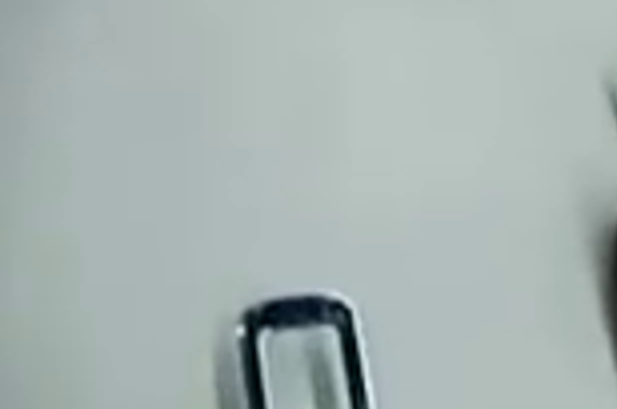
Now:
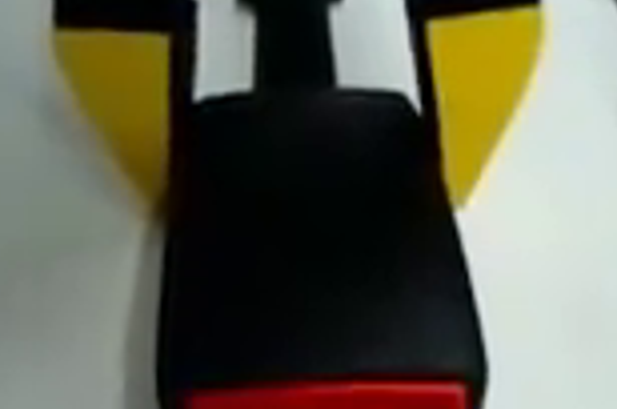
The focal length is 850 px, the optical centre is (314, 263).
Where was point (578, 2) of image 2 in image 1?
out of view
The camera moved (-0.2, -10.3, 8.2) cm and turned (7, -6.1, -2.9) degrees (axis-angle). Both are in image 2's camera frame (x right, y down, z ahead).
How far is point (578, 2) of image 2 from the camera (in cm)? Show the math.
Match in image 1: out of view, so can't triangulate
Depth by eye: about 21.5 cm
